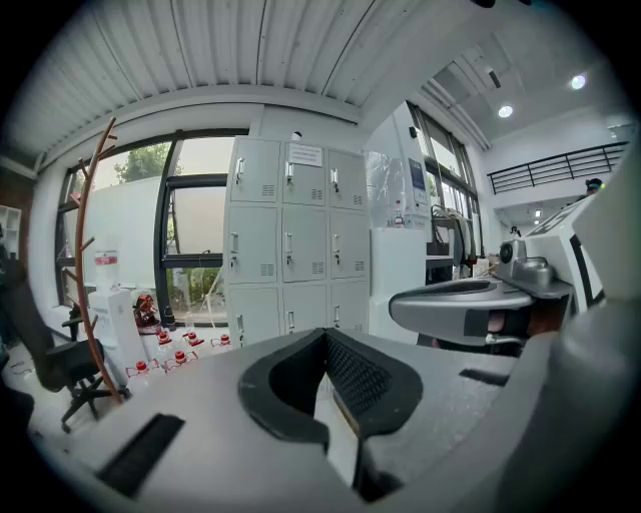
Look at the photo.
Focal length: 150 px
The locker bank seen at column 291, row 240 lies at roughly 83 cm from the camera.
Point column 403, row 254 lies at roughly 103 cm from the camera.
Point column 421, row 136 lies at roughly 240 cm from the camera.
